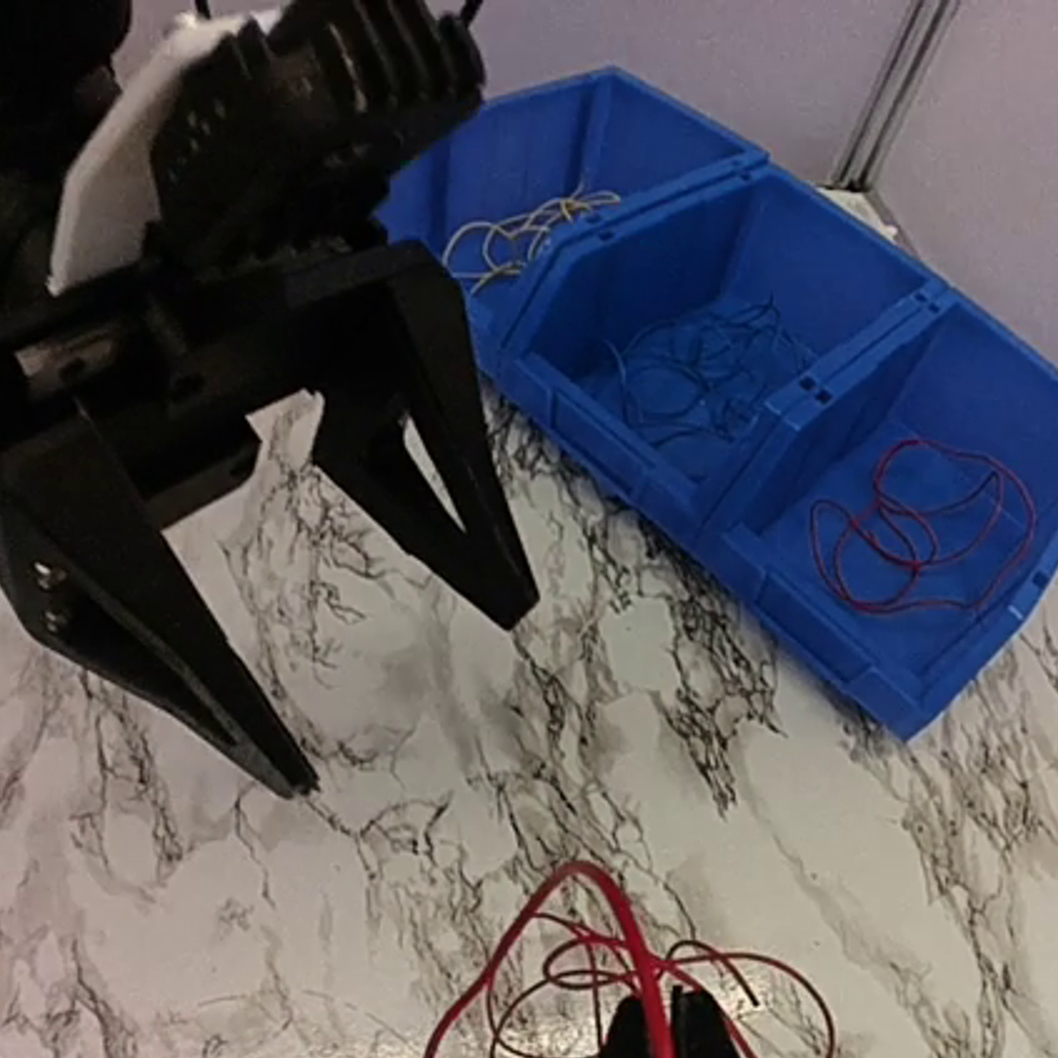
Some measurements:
Tell me how wide the blue bin @ (956, 381) is. I need it in centimetres. No need to be exact. Digits only.
Answer: 15
